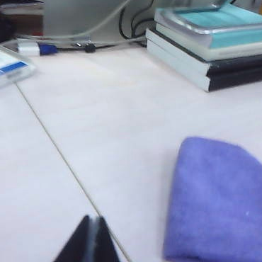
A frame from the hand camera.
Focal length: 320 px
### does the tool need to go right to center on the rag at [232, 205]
Yes.

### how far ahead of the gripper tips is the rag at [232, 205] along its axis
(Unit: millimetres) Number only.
185

